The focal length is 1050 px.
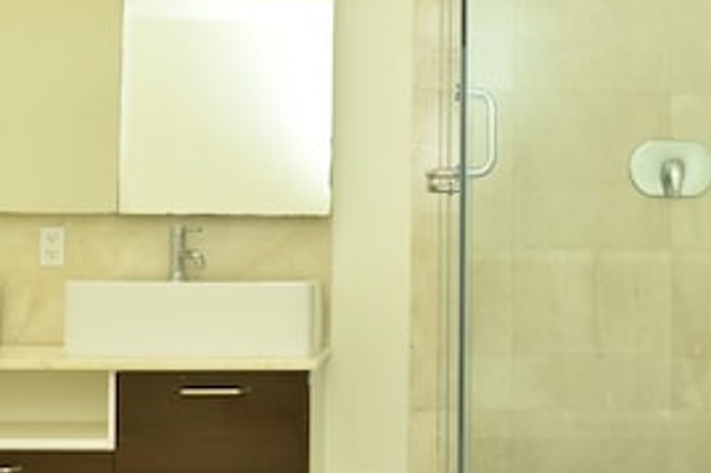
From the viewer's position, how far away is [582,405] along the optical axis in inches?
81.2

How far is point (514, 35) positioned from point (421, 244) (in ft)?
3.51

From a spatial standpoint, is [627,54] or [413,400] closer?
[627,54]

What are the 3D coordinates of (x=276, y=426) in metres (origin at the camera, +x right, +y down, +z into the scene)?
(-0.18, 0.44, 2.47)

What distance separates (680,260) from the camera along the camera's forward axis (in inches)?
81.7

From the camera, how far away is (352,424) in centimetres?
302

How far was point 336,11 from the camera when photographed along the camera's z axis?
120 inches

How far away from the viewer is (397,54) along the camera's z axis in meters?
3.02

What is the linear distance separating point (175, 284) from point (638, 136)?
120cm

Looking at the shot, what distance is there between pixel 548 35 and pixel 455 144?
0.33 m

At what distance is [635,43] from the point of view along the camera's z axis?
207 cm

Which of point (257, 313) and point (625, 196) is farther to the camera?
point (257, 313)

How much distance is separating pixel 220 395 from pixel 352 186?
0.80 meters

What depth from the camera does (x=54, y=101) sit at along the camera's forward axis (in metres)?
3.03

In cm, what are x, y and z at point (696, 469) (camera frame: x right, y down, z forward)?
(68, 46, 204)

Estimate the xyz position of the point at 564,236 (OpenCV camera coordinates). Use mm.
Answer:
(415, 0, 2057)

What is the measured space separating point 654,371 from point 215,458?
1.03 meters

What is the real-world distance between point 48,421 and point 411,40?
145cm

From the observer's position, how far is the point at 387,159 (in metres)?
3.03

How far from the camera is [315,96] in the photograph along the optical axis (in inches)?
117

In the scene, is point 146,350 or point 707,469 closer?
point 707,469
